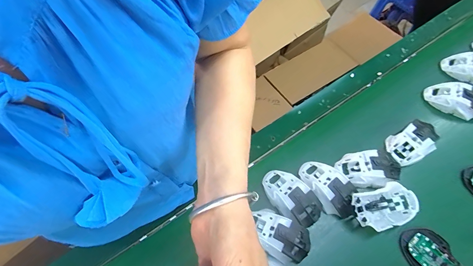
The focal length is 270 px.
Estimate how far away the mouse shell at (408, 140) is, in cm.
52.0
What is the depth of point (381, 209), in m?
0.444
